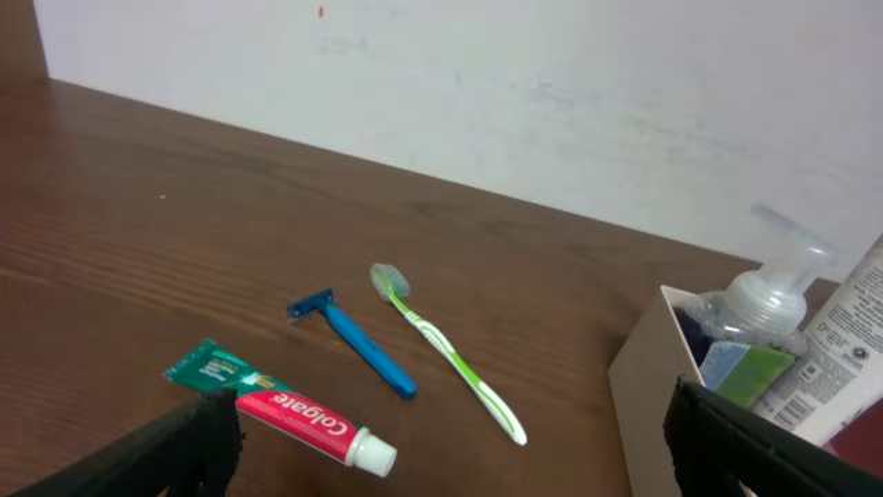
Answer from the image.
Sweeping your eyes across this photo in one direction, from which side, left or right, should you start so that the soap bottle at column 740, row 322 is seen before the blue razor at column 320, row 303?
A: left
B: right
B
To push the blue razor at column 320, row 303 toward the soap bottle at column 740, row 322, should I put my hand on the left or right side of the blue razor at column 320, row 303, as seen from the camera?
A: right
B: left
B
